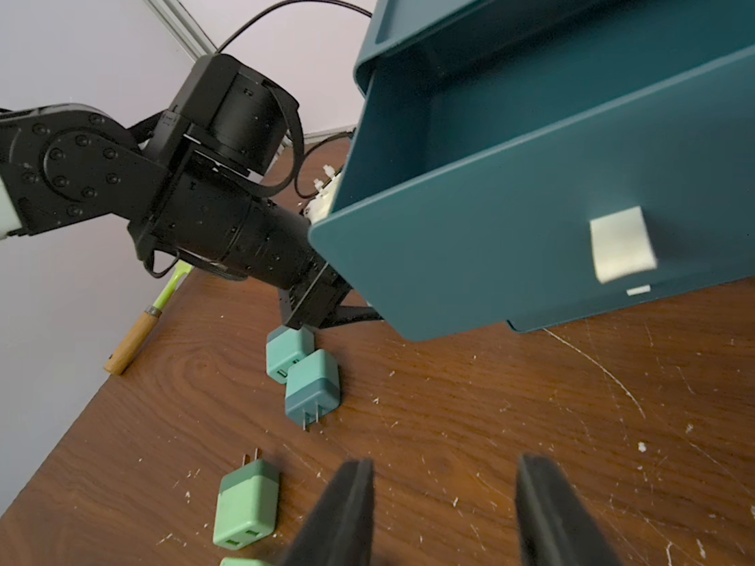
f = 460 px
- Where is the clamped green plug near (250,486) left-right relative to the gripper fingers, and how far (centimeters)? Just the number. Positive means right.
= -13
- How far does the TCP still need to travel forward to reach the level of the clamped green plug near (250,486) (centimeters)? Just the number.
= 17
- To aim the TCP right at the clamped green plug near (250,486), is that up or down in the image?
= down
